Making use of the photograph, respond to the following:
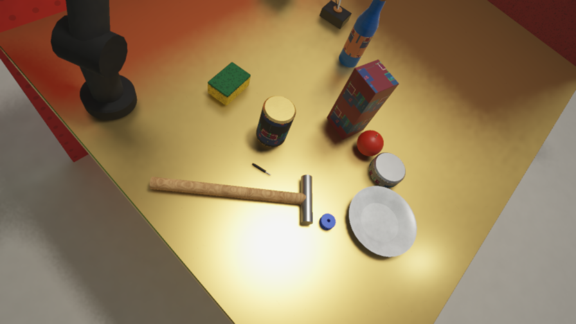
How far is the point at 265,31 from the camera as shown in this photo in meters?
0.985

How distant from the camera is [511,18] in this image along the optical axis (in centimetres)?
133.9

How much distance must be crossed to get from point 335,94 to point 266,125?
0.940 ft

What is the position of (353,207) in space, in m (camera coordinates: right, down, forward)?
(0.150, 0.104, 0.761)

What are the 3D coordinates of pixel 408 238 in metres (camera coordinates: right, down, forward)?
(0.272, 0.172, 0.757)

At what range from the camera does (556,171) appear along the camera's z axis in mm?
1892

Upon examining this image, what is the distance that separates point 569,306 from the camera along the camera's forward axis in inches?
59.38

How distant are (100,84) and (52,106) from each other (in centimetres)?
15.2

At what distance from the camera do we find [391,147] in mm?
889

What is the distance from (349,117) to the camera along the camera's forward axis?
806mm

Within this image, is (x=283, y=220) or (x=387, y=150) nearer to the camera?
(x=283, y=220)

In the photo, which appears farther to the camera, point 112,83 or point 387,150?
point 387,150

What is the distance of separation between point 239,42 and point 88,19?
0.440 metres

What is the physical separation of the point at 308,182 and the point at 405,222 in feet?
0.810

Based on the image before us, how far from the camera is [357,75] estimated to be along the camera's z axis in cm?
72.7

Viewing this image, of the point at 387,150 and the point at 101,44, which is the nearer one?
the point at 101,44

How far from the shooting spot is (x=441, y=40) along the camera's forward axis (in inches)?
45.81
